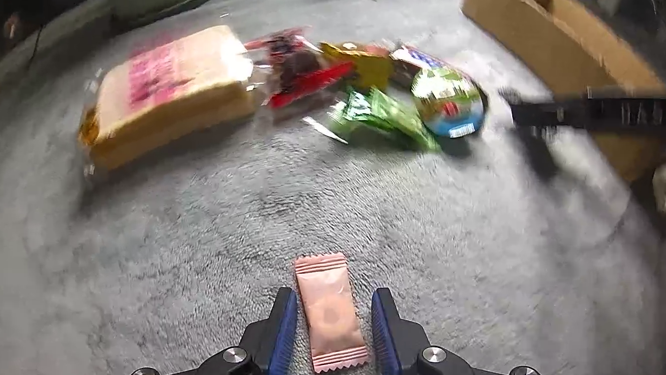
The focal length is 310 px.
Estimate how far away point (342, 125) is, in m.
0.161
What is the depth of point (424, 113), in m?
0.169
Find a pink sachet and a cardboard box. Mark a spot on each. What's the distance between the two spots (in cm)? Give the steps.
Pink sachet: pixel (335, 335), depth ≈ 11.8 cm
Cardboard box: pixel (550, 30), depth ≈ 17.3 cm
Offset across the image ≈ 27.0 cm
Depth offset = 17.3 − 11.8 = 5.5 cm
Total distance = √(offset across the image² + depth offset²) = √(27.0² + 5.5²) = 27.6 cm
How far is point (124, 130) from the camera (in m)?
0.138
